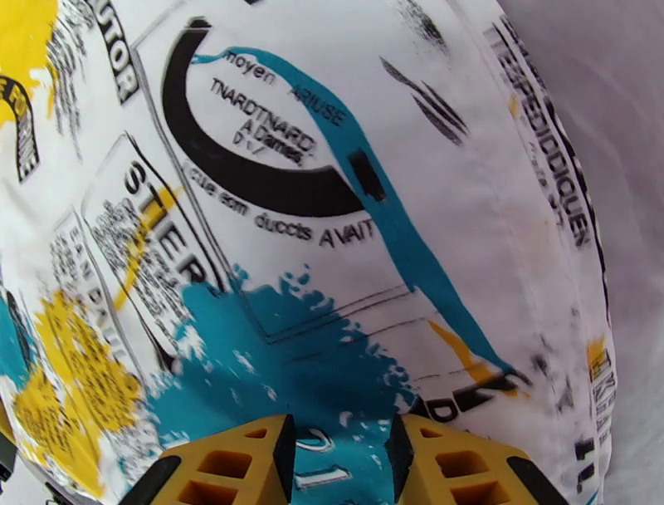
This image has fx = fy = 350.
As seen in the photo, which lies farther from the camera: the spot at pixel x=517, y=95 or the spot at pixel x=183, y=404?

I think the spot at pixel x=183, y=404.

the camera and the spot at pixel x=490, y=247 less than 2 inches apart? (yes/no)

No

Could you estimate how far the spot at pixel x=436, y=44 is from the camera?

About 2.6 inches.

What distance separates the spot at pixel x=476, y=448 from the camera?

Close to 2.6 inches.

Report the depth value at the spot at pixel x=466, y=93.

2.6 inches or so.

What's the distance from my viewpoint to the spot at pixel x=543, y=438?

Close to 3.1 inches.

